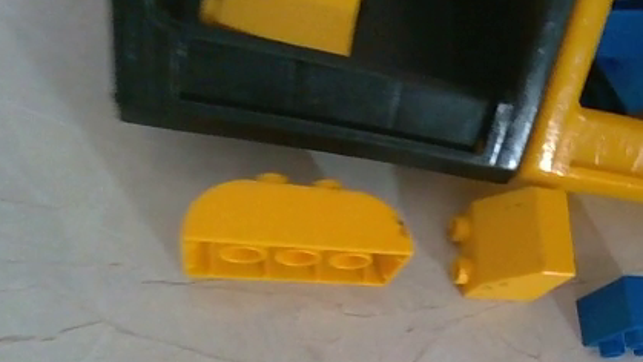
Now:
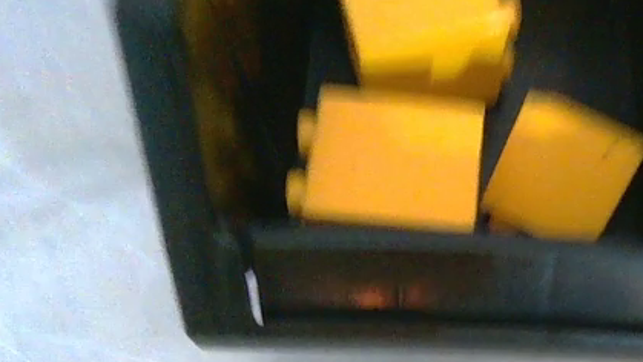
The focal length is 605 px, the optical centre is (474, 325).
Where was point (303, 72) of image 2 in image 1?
out of view
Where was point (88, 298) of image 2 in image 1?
out of view
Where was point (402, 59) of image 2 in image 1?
out of view
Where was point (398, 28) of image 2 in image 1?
out of view
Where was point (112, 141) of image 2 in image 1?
out of view
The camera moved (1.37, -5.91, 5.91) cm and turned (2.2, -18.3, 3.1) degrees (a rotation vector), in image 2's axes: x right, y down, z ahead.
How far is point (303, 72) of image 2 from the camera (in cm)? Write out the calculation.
Same point in image 1: out of view, so can't triangulate
Estimated depth ≈ 17.3 cm
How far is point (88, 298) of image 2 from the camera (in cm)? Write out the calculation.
Same point in image 1: out of view, so can't triangulate
Estimated depth ≈ 15.6 cm
